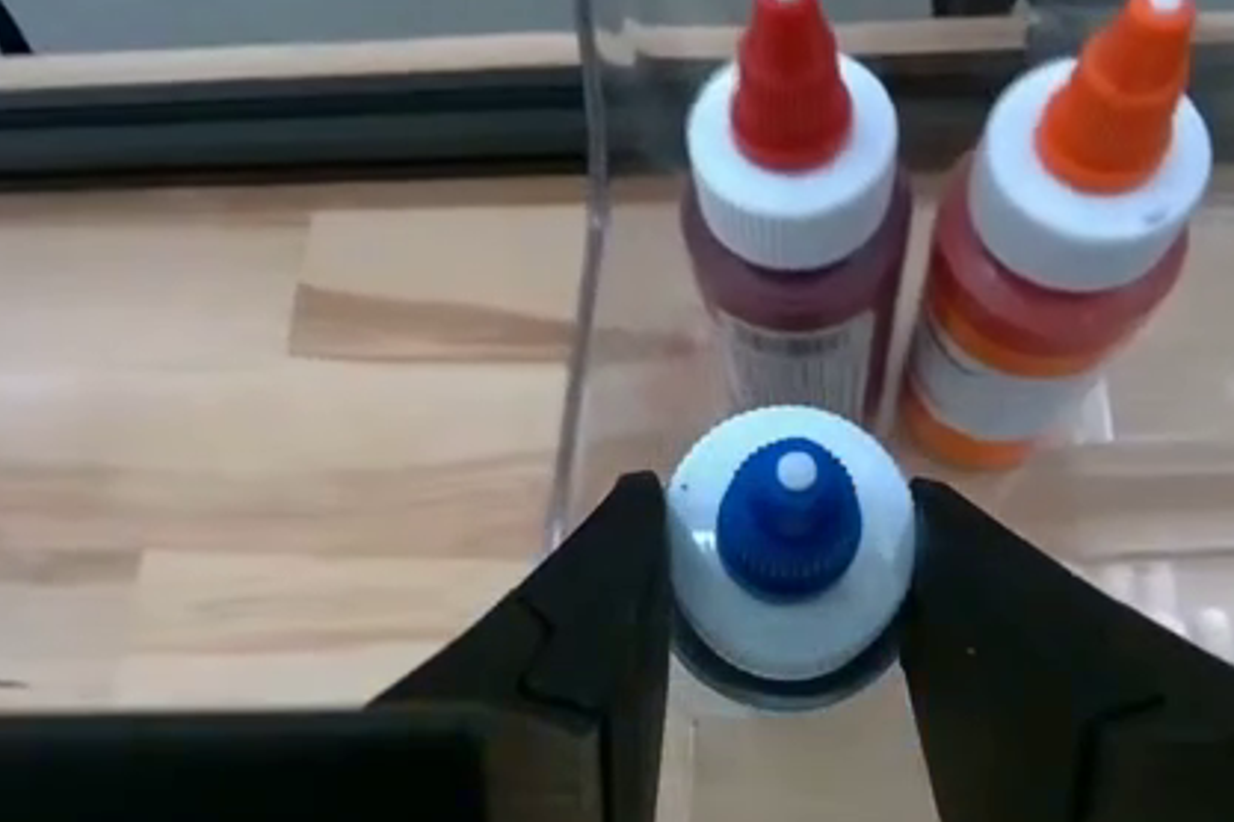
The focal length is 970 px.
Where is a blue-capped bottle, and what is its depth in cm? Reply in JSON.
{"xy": [782, 539], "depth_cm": 8.9}
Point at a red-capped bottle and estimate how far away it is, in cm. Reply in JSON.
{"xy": [794, 208], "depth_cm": 12.2}
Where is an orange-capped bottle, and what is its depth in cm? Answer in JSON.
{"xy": [1063, 232], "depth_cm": 11.7}
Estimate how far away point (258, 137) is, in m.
0.242
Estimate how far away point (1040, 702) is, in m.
0.066
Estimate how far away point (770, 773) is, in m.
0.190
